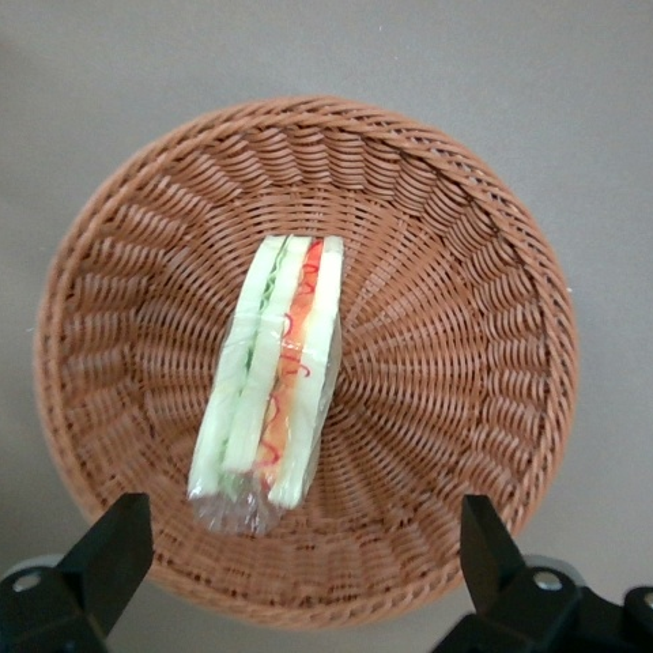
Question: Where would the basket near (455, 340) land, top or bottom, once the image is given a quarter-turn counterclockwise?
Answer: top

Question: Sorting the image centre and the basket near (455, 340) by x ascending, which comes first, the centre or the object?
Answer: the centre

